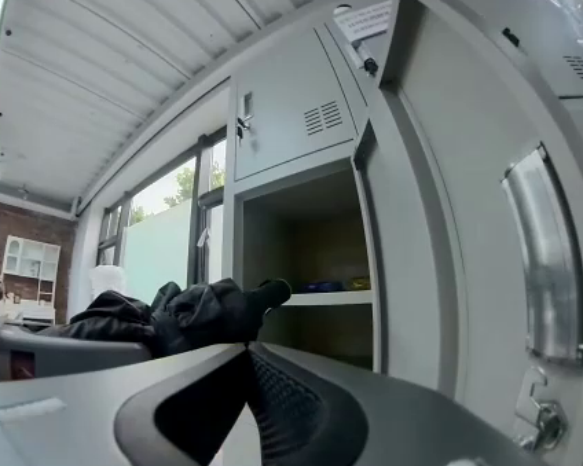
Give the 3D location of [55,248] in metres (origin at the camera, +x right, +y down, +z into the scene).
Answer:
(-3.966, 0.215, 2.142)

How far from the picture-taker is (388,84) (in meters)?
0.179

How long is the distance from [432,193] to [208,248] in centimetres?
141.2

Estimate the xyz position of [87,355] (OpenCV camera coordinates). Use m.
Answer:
(-0.108, 0.068, 0.068)

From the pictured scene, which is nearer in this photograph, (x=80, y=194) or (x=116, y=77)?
(x=116, y=77)

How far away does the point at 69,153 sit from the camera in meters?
1.569

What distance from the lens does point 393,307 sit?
236 mm

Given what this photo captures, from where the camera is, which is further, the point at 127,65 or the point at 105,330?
the point at 127,65

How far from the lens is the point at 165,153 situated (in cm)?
174.2

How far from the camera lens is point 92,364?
68 millimetres

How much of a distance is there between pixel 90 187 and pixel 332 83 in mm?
3634

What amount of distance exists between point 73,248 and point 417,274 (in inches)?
176.74

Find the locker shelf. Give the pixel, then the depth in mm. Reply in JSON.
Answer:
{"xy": [333, 298], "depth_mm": 322}

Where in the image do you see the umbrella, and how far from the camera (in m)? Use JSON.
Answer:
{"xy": [178, 311], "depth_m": 0.155}

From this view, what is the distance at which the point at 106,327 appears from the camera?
0.327ft

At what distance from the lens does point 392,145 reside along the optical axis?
0.616 ft

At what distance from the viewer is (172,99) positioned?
1.394 metres

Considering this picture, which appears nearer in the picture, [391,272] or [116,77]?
[391,272]

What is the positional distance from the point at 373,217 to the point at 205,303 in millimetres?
238
